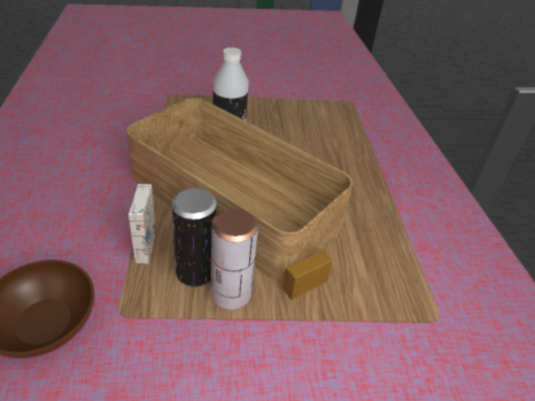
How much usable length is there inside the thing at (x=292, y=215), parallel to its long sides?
0.336m.

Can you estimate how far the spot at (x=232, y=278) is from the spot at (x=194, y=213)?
0.091m.

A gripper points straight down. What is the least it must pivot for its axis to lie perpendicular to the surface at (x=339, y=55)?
0°.

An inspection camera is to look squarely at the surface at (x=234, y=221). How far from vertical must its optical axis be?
0°.

